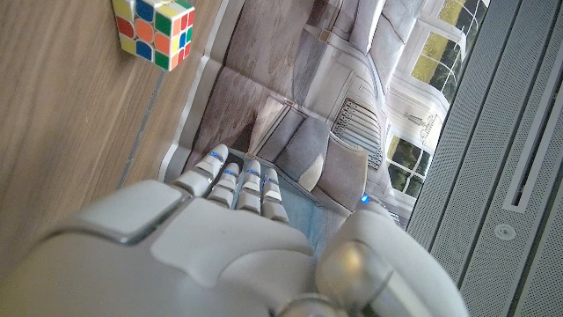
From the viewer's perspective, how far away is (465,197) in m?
1.17

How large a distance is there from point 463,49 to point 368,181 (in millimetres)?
564

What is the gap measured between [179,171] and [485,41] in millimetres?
2040

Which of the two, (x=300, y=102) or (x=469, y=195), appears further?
(x=469, y=195)

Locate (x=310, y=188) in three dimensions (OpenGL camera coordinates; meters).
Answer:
(0.100, -0.073, -0.602)

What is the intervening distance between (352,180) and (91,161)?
1.931ft

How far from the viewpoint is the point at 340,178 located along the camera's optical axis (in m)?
0.60

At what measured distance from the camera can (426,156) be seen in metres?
0.72

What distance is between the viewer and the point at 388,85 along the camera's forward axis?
0.68 metres

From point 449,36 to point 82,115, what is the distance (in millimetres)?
985

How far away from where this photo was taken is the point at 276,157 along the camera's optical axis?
565 mm

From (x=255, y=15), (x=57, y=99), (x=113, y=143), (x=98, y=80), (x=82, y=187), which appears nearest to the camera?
(x=57, y=99)

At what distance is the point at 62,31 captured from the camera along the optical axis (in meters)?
0.15

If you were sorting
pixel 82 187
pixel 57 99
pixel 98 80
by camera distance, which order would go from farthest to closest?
pixel 82 187 → pixel 98 80 → pixel 57 99

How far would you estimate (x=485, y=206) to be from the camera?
1.08 metres

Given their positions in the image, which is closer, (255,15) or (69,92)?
(69,92)

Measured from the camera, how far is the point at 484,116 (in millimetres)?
1235

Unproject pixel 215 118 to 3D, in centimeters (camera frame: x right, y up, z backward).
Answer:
(-17.3, 11.4, -53.8)

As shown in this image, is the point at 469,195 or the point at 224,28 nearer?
the point at 224,28

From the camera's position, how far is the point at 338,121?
569 millimetres

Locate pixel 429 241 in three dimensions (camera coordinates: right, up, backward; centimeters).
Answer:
(99.2, -47.3, -127.3)

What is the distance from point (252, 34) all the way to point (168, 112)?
28.5cm

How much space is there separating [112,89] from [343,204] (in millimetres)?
602
